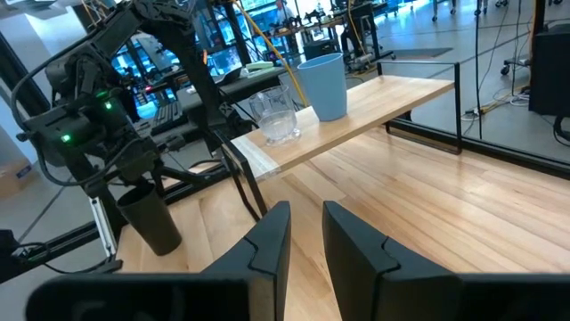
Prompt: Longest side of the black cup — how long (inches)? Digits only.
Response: 5.6

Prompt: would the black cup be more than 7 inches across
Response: No.

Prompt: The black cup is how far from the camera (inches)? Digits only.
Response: 21.6

